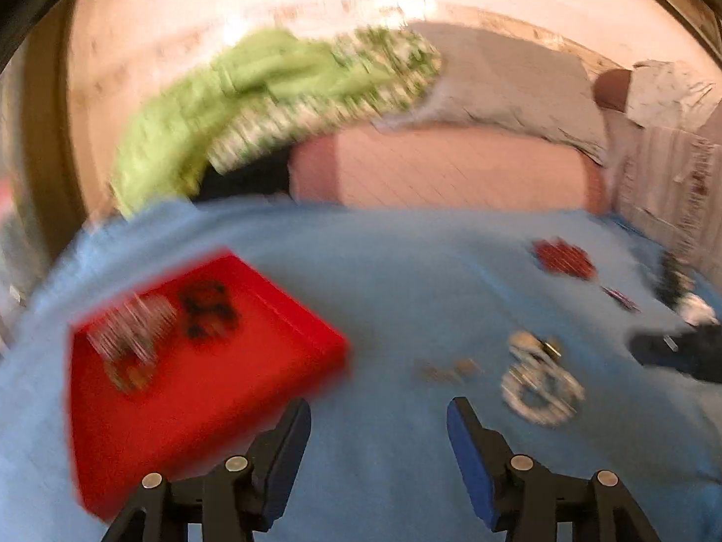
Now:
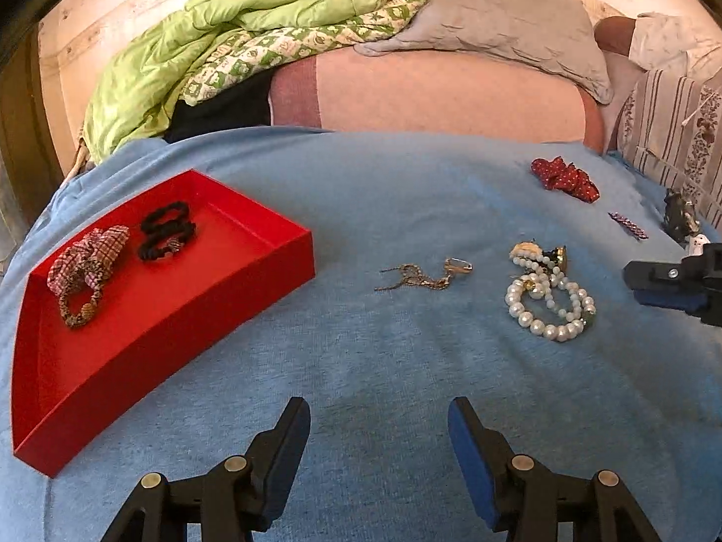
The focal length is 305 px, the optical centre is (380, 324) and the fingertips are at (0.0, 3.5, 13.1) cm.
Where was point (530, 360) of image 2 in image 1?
[525, 445]
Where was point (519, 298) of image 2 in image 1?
[517, 390]
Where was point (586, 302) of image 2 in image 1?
[577, 391]
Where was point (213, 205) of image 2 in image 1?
[251, 290]
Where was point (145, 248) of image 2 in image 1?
[190, 326]
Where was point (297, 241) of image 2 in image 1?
[336, 347]
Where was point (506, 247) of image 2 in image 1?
[508, 340]
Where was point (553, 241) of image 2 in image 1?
[550, 329]
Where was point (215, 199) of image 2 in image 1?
[252, 285]
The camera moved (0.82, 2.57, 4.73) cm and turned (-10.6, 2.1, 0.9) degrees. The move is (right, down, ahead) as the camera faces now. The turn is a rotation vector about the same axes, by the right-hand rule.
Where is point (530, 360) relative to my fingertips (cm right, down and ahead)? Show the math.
Same point in image 1: (525, 445)
Lens distortion: too large to triangulate
Estimated depth ≈ 15.5 cm
Right of the camera ≈ 8.4 cm
Down from the camera ≈ 2.0 cm
From the fingertips = (right, down, depth) - fingertips = (8.4, 2.0, 15.5) - (0.0, 3.5, 13.1) = (8.4, -1.5, 2.4) cm
If I closed now, would that point be between the fingertips? no
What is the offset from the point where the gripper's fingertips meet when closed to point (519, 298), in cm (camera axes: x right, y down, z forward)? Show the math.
Same point in image 1: (517, 390)
Lens distortion: too large to triangulate
Estimated depth ≈ 18.2 cm
Right of the camera ≈ 9.1 cm
Down from the camera ≈ -1.7 cm
From the fingertips = (right, down, depth) - fingertips = (9.1, -1.7, 18.2) - (0.0, 3.5, 13.1) = (9.1, -5.2, 5.1) cm
If I closed now, would that point be between the fingertips? no
